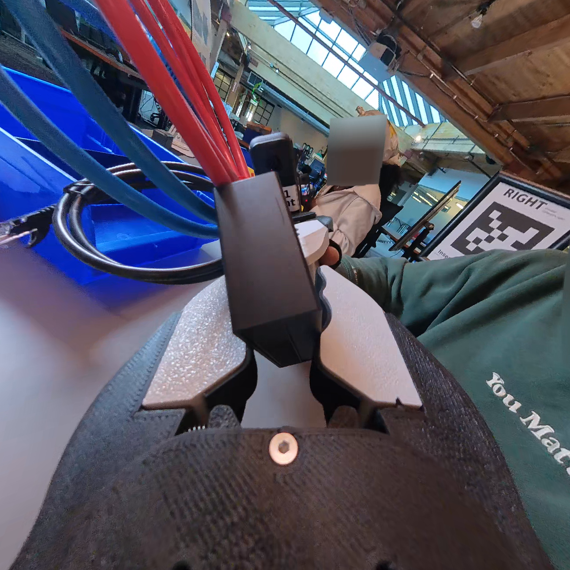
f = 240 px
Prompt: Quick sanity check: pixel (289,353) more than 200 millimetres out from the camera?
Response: Nope.

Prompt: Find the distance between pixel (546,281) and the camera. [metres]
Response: That's 0.292 metres.

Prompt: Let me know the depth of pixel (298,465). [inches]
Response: 1.9 inches or so.

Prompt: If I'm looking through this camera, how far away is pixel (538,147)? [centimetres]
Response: It's about 453.8 centimetres away.

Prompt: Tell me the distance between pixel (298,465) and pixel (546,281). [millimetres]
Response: Just about 403 millimetres.

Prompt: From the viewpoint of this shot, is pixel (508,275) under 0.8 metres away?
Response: Yep.

